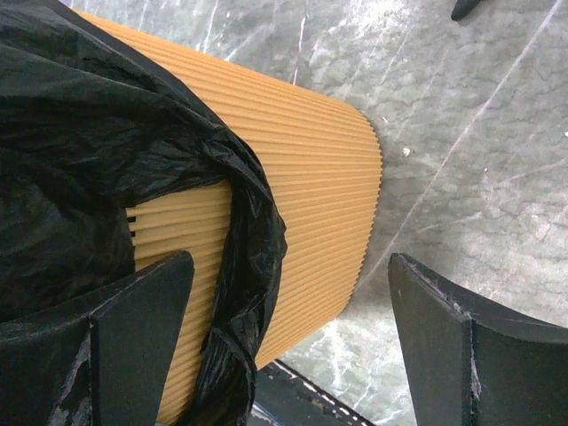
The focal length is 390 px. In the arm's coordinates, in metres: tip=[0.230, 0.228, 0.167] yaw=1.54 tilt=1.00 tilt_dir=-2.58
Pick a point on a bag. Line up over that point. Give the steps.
Bag: pixel (69, 133)
Spot straight below the gripper: (445, 222)
Offset right in the image ≈ 0.002 m
Offset up in the image ≈ 0.042 m
Image right, in the arm's axes = (cos(yaw), sin(yaw)) = (cos(1.54), sin(1.54)) = (0.031, 1.000)
Image up, in the arm's axes = (-sin(yaw), cos(yaw)) = (-1.000, 0.031)
Move = offset right · image right + offset up · image up = 0.002 · (0.031, 1.000) + 0.042 · (-1.000, 0.031) = (-0.042, 0.003) m
Goal = tip + move = (0.230, 0.228) + (-0.042, 0.003) = (0.188, 0.231) m
Distance to move = √((-0.042)² + 0.003²) = 0.042 m
Already lined up (within 0.02 m)? 0.042 ≥ 0.02, so no
